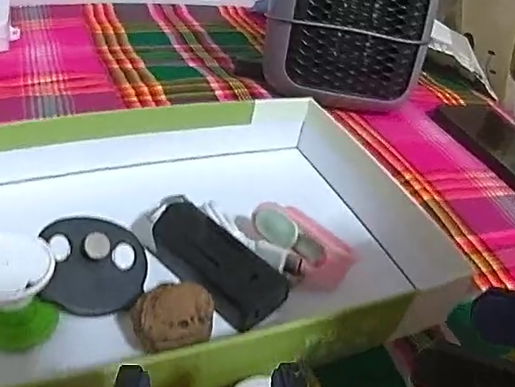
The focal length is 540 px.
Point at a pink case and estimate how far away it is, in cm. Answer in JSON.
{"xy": [305, 244], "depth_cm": 23.3}
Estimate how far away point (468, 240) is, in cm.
28.7
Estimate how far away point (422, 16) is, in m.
0.333
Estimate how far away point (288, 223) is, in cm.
23.7
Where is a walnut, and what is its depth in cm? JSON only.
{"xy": [173, 316], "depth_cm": 18.8}
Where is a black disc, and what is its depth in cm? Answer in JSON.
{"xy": [91, 266], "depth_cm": 21.0}
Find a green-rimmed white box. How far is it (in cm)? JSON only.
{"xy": [121, 125], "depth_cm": 27.0}
